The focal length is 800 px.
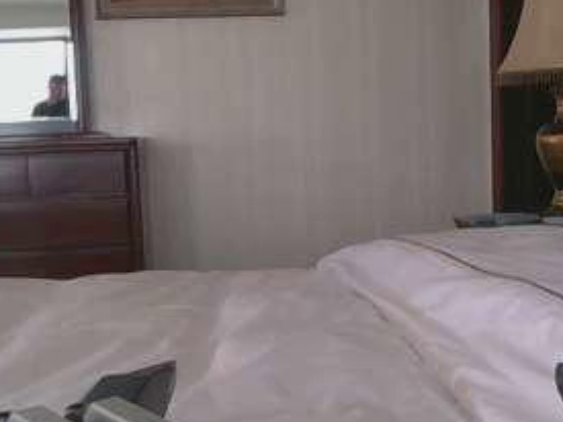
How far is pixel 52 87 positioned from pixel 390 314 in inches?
102.80

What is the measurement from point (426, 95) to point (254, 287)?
241.6 centimetres

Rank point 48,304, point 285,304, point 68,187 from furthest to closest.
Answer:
point 68,187 → point 48,304 → point 285,304

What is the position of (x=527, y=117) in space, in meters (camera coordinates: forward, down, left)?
(3.497, -0.413, -1.091)

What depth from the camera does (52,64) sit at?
11.178 feet

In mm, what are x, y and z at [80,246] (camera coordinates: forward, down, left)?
(3019, 133, 737)

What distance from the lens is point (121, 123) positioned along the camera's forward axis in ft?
11.410

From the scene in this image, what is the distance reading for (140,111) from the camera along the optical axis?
3.480 meters

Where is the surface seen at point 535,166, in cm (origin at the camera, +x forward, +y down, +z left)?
(351.0, -19.5, -113.0)

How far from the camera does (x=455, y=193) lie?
143.66 inches

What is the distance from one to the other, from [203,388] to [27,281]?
782 millimetres

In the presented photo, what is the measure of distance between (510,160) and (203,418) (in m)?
3.010

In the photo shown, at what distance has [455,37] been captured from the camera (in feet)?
11.773

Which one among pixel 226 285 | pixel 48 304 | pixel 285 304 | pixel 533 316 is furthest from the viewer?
pixel 226 285

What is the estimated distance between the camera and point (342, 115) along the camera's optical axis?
357.0 cm

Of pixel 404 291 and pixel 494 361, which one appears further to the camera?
pixel 404 291

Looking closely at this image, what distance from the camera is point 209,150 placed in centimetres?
352.5

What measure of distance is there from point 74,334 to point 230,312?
227 millimetres

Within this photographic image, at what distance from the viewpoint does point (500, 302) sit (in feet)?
2.956

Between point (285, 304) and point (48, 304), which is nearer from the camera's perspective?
point (285, 304)

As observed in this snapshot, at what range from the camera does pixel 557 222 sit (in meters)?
2.210

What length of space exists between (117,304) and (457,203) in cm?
263.8
